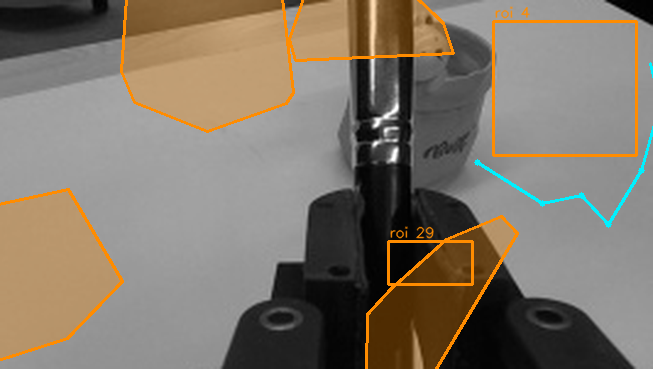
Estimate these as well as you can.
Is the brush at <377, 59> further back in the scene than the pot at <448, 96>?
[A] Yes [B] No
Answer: B
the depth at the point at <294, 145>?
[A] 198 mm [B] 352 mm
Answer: B
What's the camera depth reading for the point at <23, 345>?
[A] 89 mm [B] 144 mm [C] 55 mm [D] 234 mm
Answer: D
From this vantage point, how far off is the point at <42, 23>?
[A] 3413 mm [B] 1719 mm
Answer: B
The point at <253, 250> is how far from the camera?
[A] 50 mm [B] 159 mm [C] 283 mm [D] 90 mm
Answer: C
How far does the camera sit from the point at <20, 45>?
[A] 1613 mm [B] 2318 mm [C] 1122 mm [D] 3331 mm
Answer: A
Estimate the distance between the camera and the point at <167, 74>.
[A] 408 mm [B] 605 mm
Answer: A
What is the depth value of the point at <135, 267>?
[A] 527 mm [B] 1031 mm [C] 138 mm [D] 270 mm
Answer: D
